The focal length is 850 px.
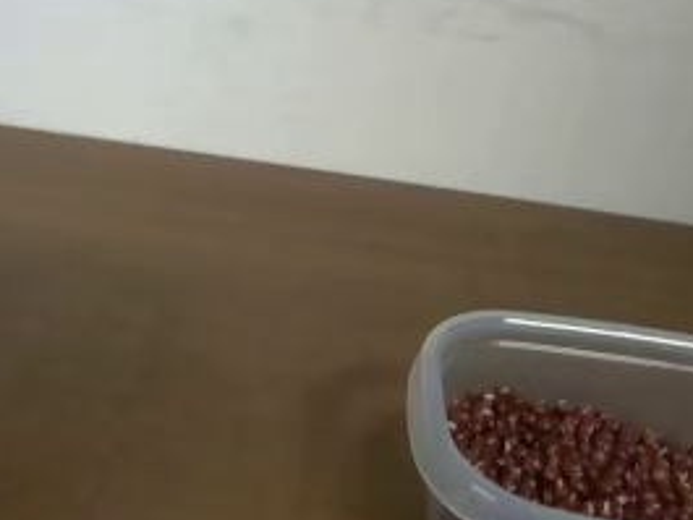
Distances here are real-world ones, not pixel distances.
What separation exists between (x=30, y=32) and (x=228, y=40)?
0.14m

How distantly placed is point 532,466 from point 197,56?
0.40 metres

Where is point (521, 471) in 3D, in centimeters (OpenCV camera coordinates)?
(6.1, 7.4, 30.2)

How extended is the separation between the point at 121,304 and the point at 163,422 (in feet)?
0.32

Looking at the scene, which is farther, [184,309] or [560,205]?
[560,205]

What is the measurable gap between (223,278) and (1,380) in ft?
0.47

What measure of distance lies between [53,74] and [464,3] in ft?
0.96

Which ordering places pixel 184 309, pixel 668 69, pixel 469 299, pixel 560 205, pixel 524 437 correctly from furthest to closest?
pixel 560 205 → pixel 668 69 → pixel 469 299 → pixel 184 309 → pixel 524 437

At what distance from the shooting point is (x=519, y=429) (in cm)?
32.3

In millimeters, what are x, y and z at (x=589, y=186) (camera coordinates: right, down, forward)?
(175, -53, 631)

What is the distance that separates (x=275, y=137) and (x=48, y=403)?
30.9 centimetres

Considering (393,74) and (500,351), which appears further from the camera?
(393,74)

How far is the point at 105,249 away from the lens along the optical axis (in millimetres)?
486

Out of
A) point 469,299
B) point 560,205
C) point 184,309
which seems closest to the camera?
point 184,309

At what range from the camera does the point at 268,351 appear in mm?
425

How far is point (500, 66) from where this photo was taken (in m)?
0.59

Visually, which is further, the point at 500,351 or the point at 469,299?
the point at 469,299

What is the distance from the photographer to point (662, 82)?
1.947 feet

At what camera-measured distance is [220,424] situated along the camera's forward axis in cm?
37.0

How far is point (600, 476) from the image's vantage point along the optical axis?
30.7 centimetres

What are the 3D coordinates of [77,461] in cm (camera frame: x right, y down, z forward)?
(-10.9, 8.2, 33.7)

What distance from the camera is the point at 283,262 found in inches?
19.87

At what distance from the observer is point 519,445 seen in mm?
314
